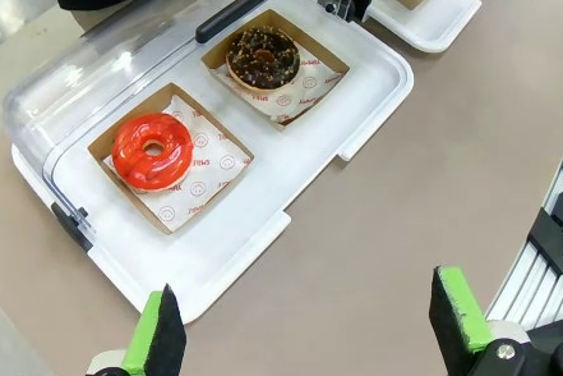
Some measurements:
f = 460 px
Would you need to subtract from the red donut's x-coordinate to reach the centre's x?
No
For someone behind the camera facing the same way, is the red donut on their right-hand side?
No
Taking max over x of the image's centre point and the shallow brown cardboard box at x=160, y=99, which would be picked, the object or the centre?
The centre
